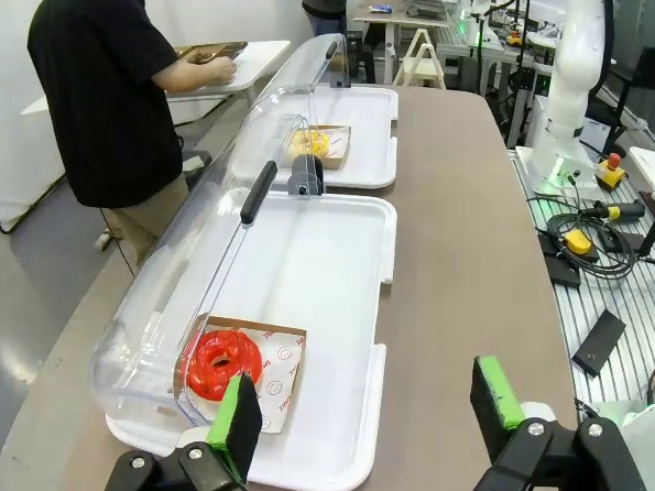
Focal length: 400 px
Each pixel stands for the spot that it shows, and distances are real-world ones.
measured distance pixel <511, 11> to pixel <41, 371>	3.5 m.
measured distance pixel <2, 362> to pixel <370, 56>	2.9 m.
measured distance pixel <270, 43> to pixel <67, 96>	1.0 m.
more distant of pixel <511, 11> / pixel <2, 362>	Pixel <511, 11>.
